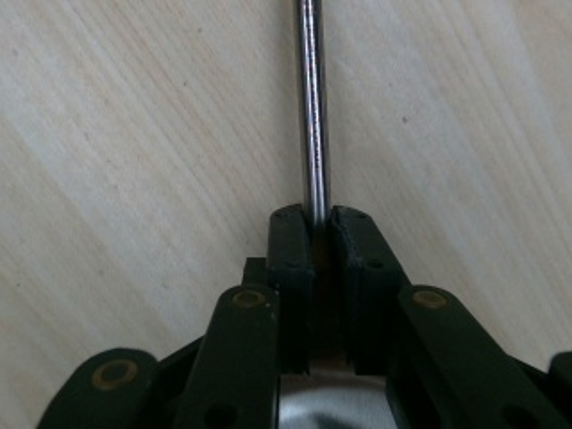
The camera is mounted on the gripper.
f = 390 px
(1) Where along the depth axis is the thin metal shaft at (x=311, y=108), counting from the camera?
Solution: About 96 millimeters from the camera.
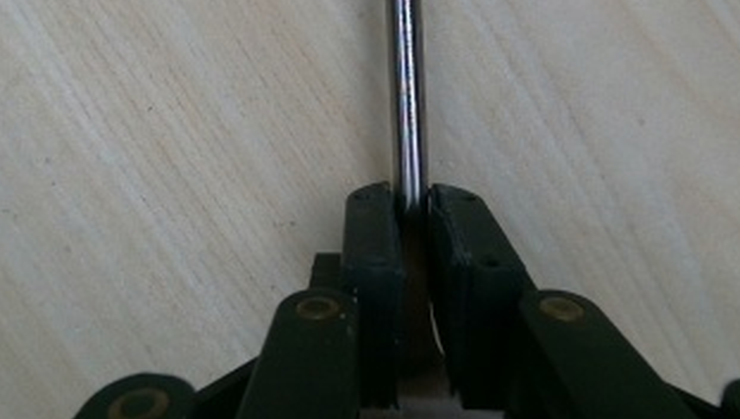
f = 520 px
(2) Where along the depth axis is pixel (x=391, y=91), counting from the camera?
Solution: About 106 millimeters from the camera.
